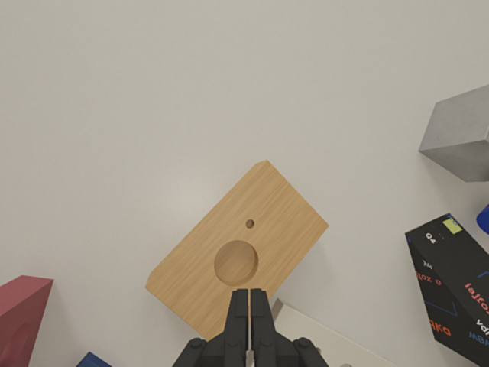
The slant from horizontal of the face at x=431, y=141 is 90°.
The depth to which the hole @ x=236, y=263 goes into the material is 1.1cm.
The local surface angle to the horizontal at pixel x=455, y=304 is 89°.
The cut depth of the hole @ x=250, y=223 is 0.8cm.
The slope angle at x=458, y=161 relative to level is 90°.
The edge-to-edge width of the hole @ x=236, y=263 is 3.6cm.
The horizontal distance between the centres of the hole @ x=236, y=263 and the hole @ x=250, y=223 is 3.2cm.
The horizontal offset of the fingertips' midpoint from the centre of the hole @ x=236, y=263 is 1.1cm.
